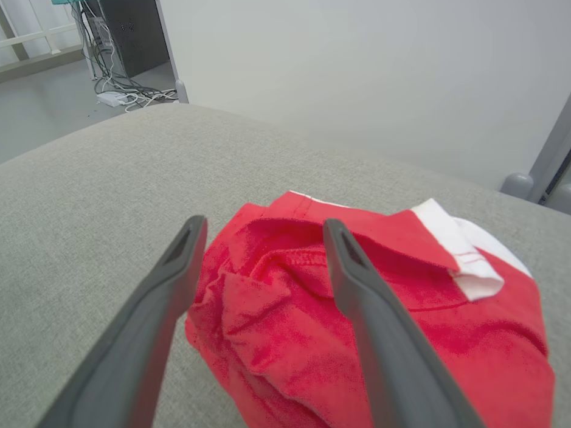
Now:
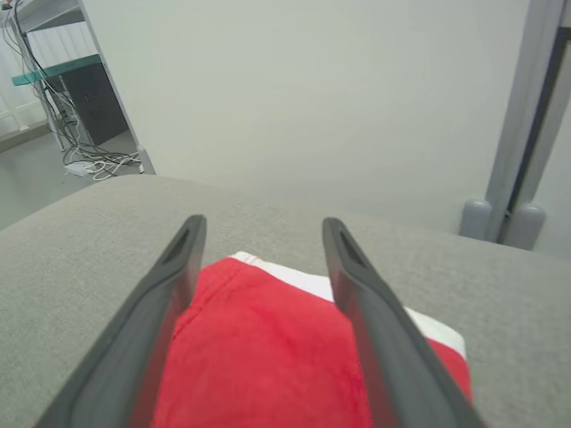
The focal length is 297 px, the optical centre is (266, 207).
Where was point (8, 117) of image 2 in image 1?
[40, 38]
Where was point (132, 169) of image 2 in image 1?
[163, 106]
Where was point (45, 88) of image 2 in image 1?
[82, 11]
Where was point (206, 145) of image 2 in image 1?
[249, 87]
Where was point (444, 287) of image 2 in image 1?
[499, 229]
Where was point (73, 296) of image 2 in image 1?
[147, 196]
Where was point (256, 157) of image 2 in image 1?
[300, 105]
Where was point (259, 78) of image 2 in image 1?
[320, 19]
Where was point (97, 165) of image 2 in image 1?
[129, 97]
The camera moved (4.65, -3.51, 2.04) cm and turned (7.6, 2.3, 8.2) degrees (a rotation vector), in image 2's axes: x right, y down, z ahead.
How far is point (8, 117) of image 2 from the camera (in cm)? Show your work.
In image 1: (40, 38)
Lens distortion: too large to triangulate
Estimated depth ≈ 223.4 cm
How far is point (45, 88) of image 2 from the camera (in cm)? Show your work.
In image 1: (82, 11)
Lens distortion: small
With the camera's turn undone = (82, 11) rotated by (-7.6, -2.3, -8.2) degrees = (56, 86)
Disparity in x = 56 - 45 = 11 px
Pixels from centre = 56 - 266 = -210 px
Depth = (focal length * move right - pixels from centre * move ahead) / disparity = (297 * 4.65 - (-210) * 2.04) / 11 = (1381.05 - (-428.4)) / 11 = 1809.45 / 11 = 164.5 cm
